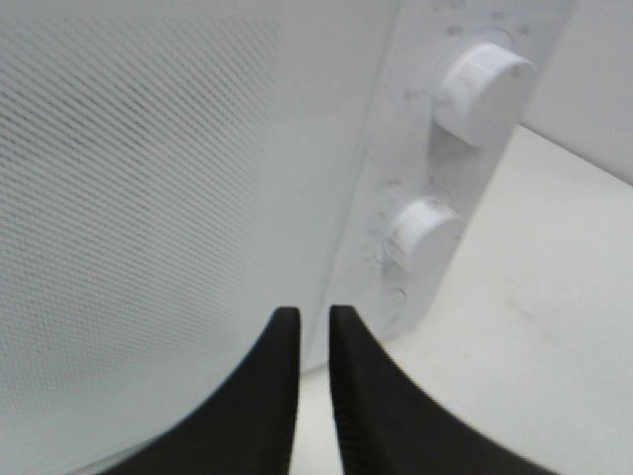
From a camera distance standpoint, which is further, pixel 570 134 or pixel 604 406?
pixel 570 134

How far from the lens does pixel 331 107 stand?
166mm

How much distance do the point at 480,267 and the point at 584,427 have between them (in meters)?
0.13

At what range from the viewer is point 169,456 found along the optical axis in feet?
0.20

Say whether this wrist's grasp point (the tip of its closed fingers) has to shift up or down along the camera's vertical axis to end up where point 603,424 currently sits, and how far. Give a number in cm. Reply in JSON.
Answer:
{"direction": "down", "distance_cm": 8.8}

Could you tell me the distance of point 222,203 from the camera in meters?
0.16

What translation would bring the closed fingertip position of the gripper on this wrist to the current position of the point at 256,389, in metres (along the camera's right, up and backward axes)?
(-0.010, 0.003, 0.040)

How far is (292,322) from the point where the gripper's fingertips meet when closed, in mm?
17

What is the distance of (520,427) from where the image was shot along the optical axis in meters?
0.28

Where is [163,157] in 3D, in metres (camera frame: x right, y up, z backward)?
(-0.044, 0.017, -0.141)

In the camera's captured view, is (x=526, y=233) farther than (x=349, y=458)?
Yes

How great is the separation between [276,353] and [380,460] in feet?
0.12

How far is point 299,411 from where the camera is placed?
266 mm

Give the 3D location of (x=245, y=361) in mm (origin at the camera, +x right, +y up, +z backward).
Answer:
(-13, -27, -90)

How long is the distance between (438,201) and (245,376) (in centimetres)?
16.6

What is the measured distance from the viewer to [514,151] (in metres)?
0.55

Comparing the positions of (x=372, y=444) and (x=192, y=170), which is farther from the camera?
(x=192, y=170)

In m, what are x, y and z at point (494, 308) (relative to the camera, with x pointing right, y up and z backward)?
(0.127, -0.065, -0.348)

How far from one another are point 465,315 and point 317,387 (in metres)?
0.12

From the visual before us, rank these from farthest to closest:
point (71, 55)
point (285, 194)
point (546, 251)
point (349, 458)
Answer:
point (546, 251), point (285, 194), point (71, 55), point (349, 458)

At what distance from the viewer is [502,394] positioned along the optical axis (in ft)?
0.96

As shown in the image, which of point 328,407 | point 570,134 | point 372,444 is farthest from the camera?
point 570,134

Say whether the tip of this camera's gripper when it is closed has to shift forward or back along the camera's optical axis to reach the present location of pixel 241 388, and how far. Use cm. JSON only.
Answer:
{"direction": "back", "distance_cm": 3.9}

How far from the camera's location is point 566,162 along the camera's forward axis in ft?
1.78

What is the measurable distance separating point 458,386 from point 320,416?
3.40 inches

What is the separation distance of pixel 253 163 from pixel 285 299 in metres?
0.07

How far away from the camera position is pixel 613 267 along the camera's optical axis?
40.2cm
